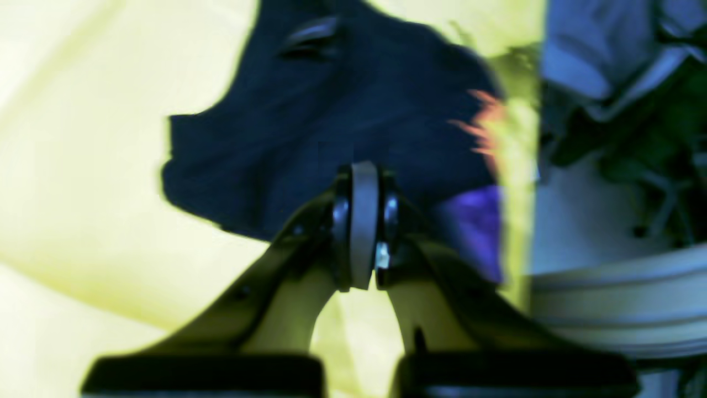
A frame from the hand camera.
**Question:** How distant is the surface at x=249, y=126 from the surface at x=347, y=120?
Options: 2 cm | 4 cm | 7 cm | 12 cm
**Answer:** 7 cm

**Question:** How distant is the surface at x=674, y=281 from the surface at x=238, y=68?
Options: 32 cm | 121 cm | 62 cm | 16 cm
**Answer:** 32 cm

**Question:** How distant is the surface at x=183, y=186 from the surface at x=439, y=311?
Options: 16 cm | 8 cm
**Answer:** 16 cm

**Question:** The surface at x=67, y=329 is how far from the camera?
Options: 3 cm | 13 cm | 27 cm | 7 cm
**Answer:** 13 cm

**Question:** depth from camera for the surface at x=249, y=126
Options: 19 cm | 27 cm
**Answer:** 19 cm

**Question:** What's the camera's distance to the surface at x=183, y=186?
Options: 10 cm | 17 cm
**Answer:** 17 cm

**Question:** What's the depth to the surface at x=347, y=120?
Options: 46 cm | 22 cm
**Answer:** 22 cm

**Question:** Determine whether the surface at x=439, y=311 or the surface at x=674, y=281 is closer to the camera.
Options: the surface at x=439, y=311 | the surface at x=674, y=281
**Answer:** the surface at x=439, y=311

